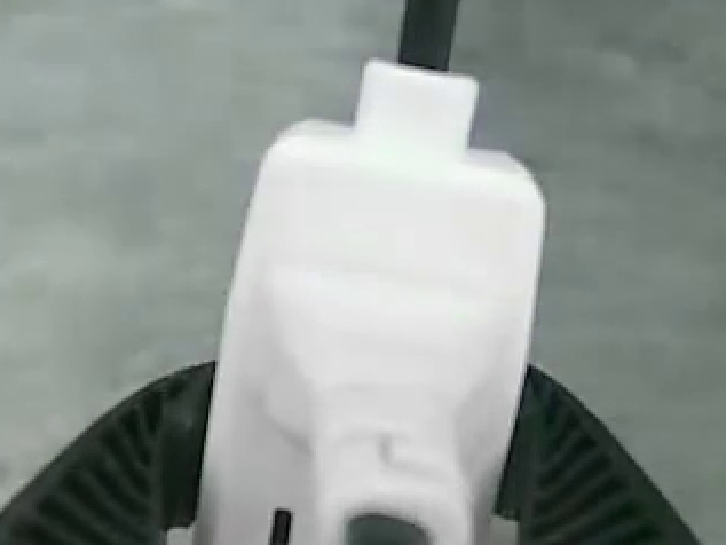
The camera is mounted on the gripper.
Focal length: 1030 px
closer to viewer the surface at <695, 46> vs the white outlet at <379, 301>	white outlet at <379, 301>
